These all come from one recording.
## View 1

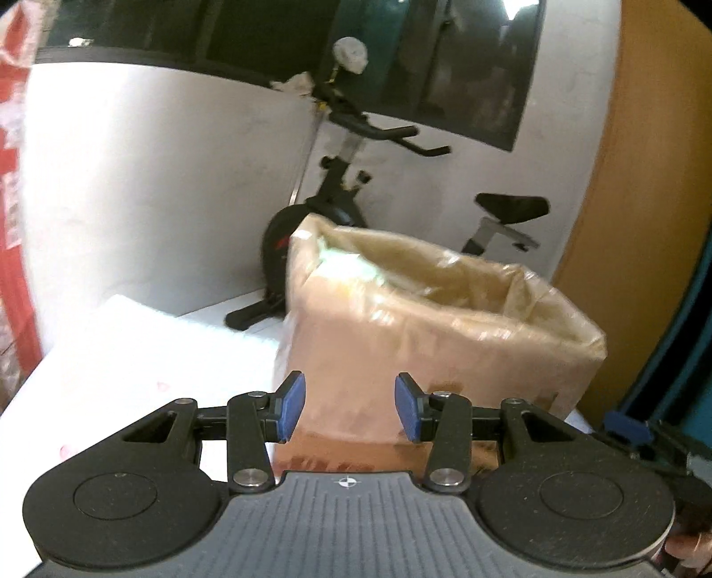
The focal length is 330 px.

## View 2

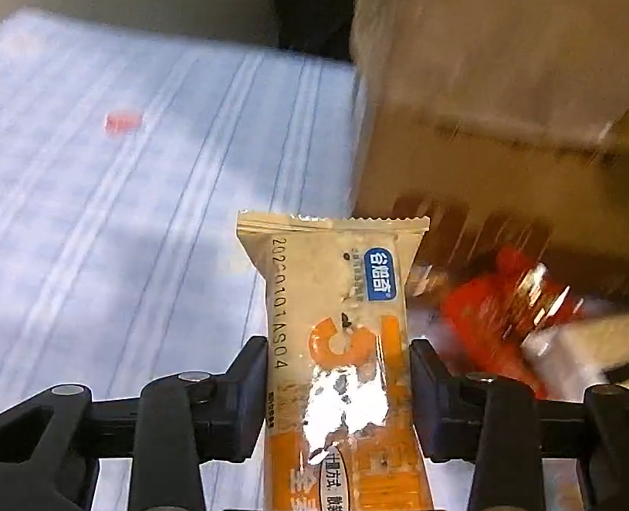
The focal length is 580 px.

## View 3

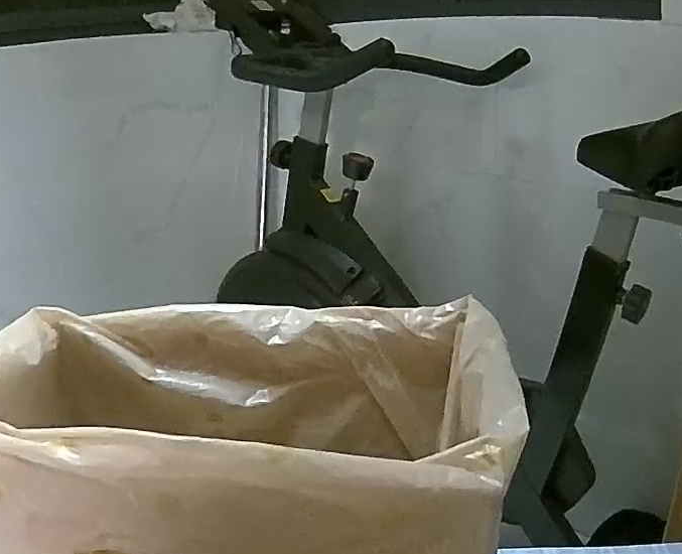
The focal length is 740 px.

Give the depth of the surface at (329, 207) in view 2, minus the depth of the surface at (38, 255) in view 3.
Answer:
-40.3in
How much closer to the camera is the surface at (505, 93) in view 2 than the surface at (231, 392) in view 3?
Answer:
10.4in
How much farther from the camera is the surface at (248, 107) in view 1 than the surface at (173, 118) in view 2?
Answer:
28.5in
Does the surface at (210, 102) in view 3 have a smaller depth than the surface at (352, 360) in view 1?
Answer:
nope
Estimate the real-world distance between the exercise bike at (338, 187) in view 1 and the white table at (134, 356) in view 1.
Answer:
~37.7in
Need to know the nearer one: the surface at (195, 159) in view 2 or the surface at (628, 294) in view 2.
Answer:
the surface at (628, 294) in view 2
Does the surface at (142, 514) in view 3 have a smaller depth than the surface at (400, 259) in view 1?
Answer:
yep
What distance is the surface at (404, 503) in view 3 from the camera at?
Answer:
~11.1in
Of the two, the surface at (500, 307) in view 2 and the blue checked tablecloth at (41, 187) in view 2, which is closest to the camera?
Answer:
the surface at (500, 307) in view 2
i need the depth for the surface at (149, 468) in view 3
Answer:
~11.4in
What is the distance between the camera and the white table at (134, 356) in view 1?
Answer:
~15.6in
